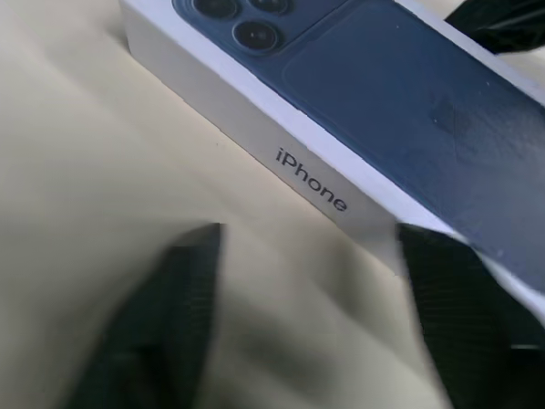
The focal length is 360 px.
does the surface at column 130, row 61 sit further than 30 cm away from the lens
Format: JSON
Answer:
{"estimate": false}
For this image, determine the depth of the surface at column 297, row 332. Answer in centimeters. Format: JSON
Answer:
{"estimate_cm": 10.3}
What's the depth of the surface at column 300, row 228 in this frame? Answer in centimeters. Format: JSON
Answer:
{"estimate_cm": 12.0}
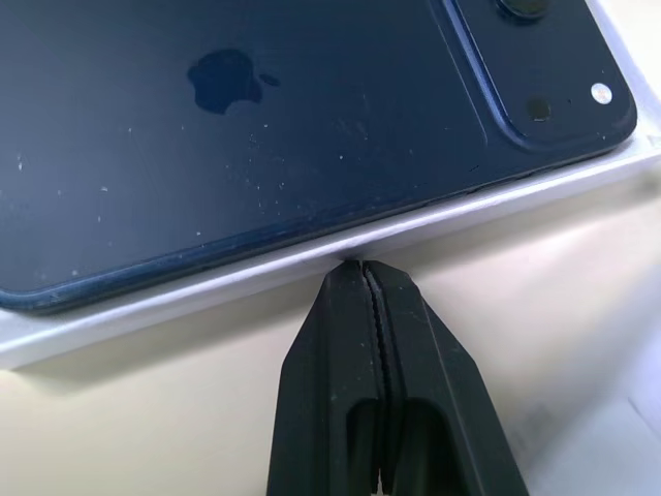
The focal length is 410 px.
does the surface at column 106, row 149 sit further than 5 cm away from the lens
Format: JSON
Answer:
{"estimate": true}
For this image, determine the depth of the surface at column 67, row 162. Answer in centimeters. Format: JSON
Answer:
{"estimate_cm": 8.0}
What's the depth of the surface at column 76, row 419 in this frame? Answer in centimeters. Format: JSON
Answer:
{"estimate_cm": 9.5}
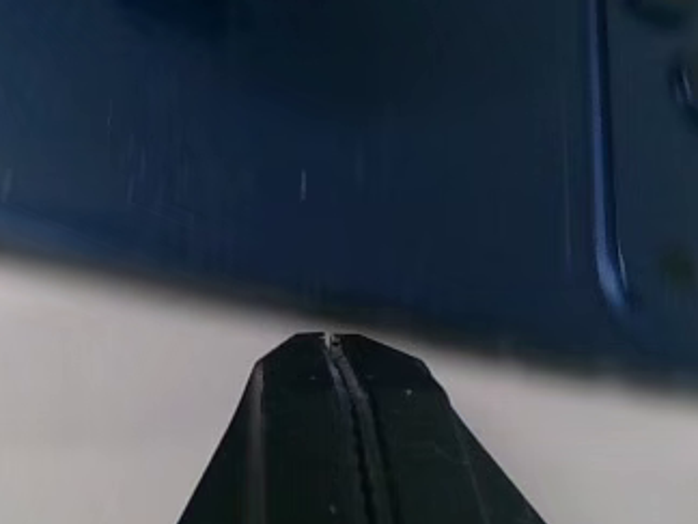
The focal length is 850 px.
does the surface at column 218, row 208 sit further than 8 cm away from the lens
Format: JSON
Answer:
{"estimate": true}
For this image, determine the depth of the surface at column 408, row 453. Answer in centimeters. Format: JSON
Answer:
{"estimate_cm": 6.9}
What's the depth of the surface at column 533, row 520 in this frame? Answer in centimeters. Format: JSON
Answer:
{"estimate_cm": 6.7}
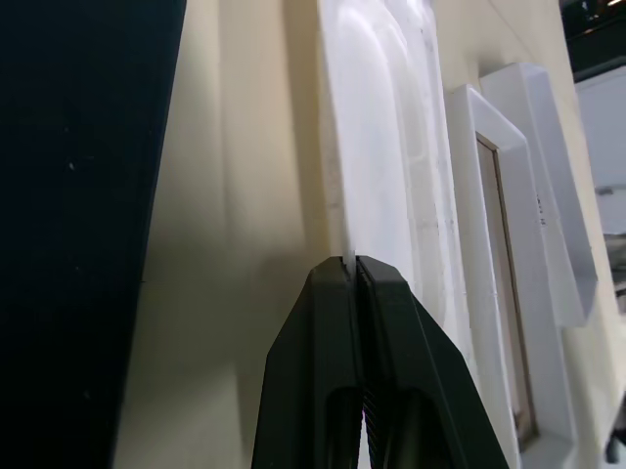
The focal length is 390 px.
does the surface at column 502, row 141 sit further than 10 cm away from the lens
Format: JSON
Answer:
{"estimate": true}
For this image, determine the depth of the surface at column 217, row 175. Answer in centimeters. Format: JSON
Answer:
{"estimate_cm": 9.8}
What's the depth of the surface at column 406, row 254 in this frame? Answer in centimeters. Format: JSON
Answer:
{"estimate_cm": 14.5}
